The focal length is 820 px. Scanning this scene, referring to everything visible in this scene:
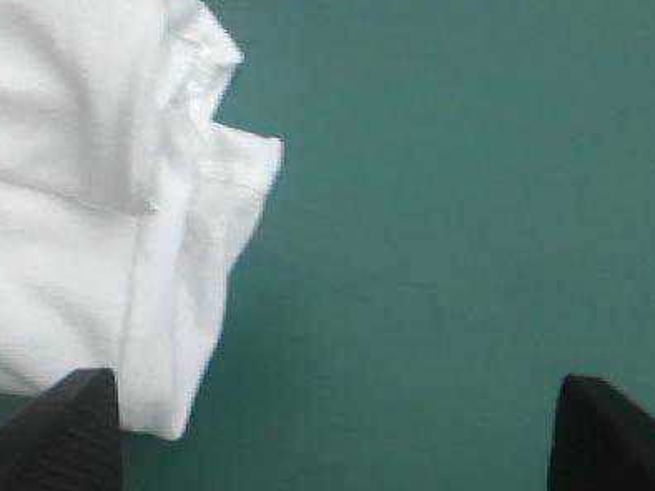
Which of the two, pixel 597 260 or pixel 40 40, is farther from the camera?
pixel 597 260

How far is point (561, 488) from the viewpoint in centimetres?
11.9

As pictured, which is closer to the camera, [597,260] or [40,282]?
[40,282]

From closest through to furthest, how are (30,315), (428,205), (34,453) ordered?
(34,453)
(30,315)
(428,205)

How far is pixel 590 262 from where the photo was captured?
0.984 ft

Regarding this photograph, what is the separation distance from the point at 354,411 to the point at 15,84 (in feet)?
0.49

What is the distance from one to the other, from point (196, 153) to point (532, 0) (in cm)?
13.6

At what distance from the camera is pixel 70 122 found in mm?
245

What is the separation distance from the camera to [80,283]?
0.789 feet

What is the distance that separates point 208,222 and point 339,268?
48 millimetres

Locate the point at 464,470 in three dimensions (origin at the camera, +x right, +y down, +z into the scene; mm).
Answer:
(47, 77, 288)

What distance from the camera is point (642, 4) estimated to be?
1.008ft

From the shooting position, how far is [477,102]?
29.3 cm

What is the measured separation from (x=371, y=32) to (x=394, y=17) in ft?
0.03

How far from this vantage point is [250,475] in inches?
10.78

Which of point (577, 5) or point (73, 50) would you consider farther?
point (577, 5)

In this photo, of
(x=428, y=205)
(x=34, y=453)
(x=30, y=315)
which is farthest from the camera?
(x=428, y=205)

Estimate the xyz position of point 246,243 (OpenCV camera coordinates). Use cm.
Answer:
(-2.7, -0.1, 27.5)

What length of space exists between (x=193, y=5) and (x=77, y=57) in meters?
0.04

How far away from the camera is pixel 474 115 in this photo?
0.29 m

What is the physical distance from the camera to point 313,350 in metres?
0.28

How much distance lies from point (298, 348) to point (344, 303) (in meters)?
0.02

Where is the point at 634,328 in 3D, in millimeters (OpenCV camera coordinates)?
(112, 30, 302)
